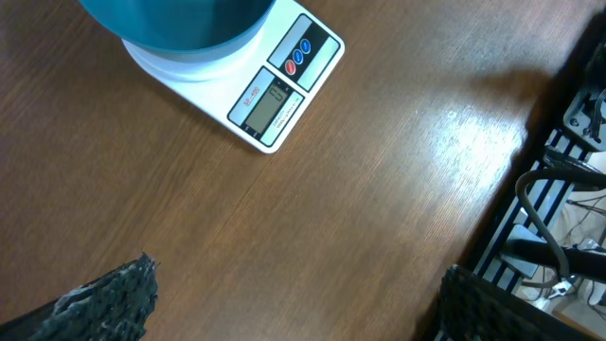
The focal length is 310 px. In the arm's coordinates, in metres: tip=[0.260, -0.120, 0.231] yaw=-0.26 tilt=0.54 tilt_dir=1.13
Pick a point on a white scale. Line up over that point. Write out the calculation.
White scale: at (253, 88)
Going straight down, the gripper lands at: (278, 217)
Gap right in the picture ≈ -0.029 m
Gap up in the picture ≈ 0.134 m
Picture right, in the arm's axes = (cos(yaw), sin(yaw)) = (cos(-0.26), sin(-0.26)) = (0.966, -0.257)
Picture up, in the arm's axes = (-sin(yaw), cos(yaw)) = (0.257, 0.966)
Move = gap right · picture right + gap up · picture up = -0.029 · (0.966, -0.257) + 0.134 · (0.257, 0.966) = (0.006, 0.137) m
Target = tip + move = (0.260, -0.120) + (0.006, 0.137) = (0.266, 0.017) m
Distance to move = √(0.006² + 0.137²) = 0.137 m
Lined up to begin with (within 0.02 m)? 0.137 ≥ 0.02, so no
